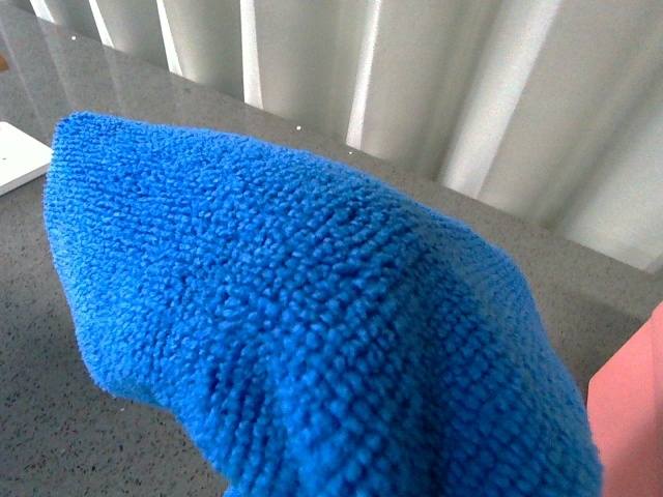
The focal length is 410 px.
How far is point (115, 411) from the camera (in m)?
0.286
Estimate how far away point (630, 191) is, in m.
0.414
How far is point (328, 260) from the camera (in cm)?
6.8
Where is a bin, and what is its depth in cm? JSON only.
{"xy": [632, 425], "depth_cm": 24.6}
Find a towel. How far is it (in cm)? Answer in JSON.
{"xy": [311, 331], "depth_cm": 6.2}
